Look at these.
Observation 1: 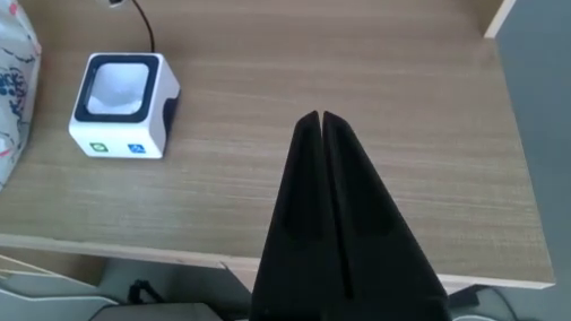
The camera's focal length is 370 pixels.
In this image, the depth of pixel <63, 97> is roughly 47.4 cm.
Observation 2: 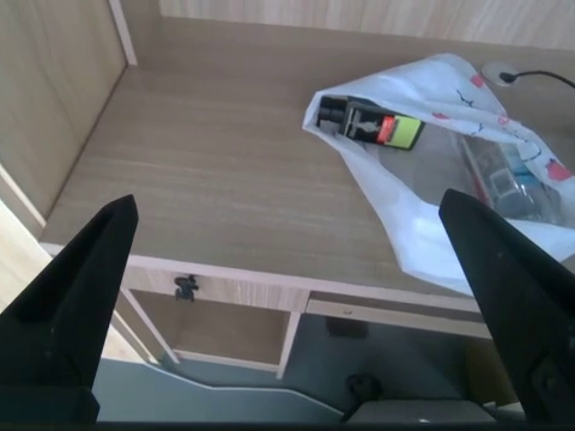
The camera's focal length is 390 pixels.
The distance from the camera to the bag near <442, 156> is 50.8 cm.
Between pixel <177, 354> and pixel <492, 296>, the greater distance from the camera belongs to pixel <177, 354>.
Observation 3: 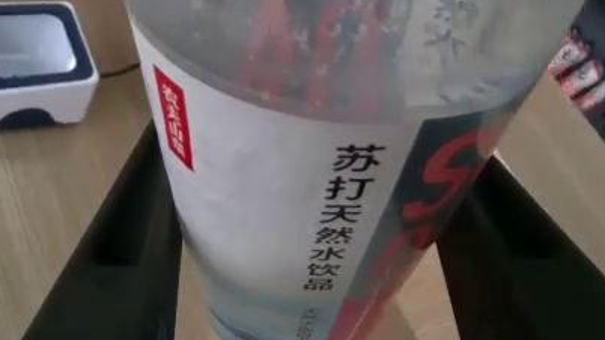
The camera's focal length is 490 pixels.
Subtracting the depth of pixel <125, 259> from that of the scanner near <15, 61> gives 26.8 cm.
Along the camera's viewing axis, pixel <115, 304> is 7.9 cm out.
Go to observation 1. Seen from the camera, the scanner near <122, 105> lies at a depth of 39.4 cm.
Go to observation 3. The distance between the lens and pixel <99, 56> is 47.9 cm.
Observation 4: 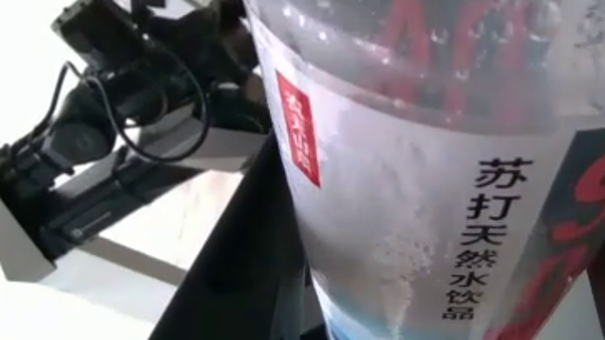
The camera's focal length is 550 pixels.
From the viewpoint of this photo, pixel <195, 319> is 8.5 cm away.
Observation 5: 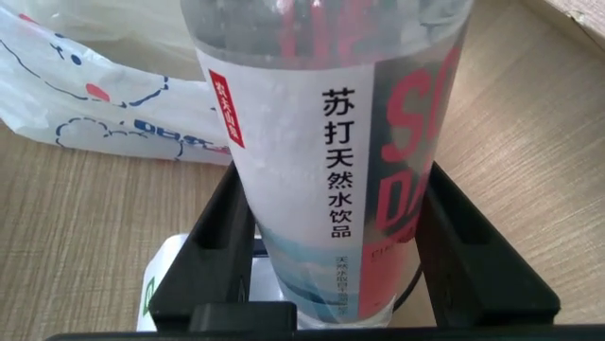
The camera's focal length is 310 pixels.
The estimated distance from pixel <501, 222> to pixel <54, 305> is 38.7 cm.
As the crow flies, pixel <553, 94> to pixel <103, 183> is 41.9 cm.
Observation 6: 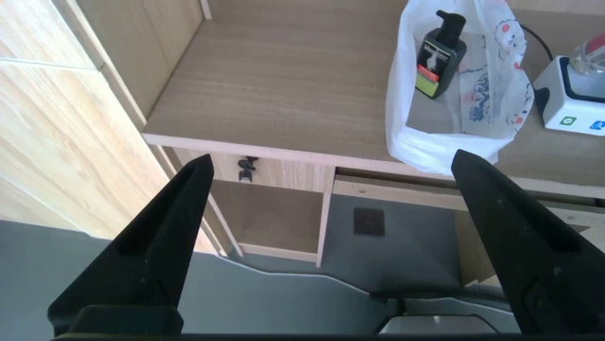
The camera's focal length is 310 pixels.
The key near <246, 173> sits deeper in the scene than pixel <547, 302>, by 44.2 cm.
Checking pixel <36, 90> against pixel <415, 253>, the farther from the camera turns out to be pixel <415, 253>.
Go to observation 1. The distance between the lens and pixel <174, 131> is 44.3 cm.
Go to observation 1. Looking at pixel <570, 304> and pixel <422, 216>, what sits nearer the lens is pixel <422, 216>.
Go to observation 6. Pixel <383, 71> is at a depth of 55.9 cm.
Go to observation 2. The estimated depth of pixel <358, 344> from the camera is 106.4 cm.
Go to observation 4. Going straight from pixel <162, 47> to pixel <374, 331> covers 49.8 cm.
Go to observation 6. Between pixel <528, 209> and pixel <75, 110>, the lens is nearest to pixel <528, 209>.
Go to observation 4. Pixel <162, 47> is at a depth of 55.2 cm.
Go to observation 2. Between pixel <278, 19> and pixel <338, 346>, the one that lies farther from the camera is pixel <338, 346>.
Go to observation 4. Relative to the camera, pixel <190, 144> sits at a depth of 58.4 cm.
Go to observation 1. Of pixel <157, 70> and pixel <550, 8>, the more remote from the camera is pixel <550, 8>.
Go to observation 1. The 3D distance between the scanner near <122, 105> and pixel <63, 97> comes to 13.9 cm.
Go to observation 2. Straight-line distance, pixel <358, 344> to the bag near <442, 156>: 69.5 cm.
